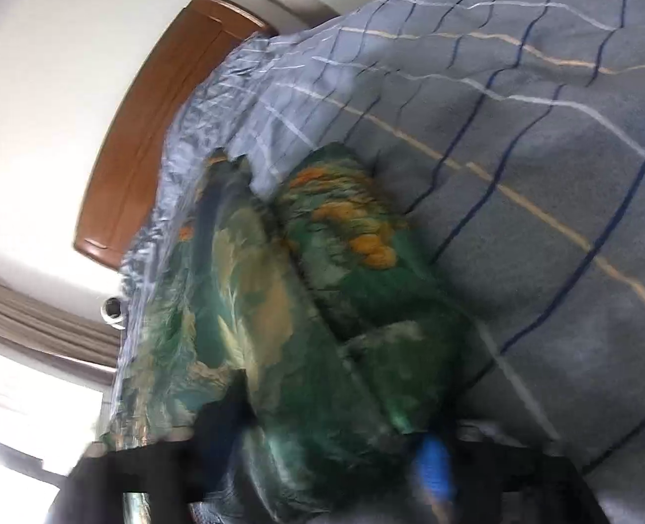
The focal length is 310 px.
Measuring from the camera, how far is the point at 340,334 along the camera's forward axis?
3.62 inches

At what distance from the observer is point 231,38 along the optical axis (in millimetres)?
1269

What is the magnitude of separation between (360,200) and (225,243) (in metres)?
0.06

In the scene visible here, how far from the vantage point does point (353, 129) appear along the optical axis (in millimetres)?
209

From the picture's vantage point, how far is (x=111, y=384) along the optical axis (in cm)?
186.7

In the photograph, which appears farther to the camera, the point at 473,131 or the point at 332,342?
the point at 473,131

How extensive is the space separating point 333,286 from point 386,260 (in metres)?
0.02

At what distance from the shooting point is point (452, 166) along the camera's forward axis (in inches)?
4.77

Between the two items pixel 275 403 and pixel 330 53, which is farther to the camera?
pixel 330 53

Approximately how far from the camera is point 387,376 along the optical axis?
76mm

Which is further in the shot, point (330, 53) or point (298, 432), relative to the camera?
point (330, 53)

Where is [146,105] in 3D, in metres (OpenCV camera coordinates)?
(-0.972, -0.899, 1.329)

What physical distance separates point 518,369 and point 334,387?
5.3 cm

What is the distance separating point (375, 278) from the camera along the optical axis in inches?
3.96

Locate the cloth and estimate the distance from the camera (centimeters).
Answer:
(309, 347), 8.7 centimeters

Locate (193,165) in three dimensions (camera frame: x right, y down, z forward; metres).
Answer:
(-0.540, -0.415, 1.158)

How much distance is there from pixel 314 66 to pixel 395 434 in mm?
401

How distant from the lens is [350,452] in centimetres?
6.8
